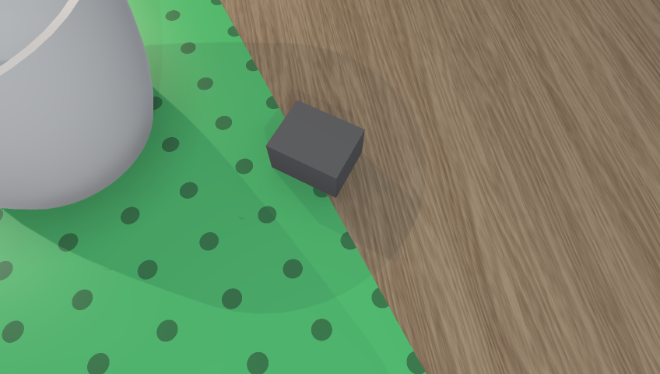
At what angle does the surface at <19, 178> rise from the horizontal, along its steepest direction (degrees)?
83°
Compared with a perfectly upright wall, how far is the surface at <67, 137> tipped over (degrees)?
4°
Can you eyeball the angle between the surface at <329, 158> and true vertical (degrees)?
90°
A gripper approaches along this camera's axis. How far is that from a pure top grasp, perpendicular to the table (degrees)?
25°
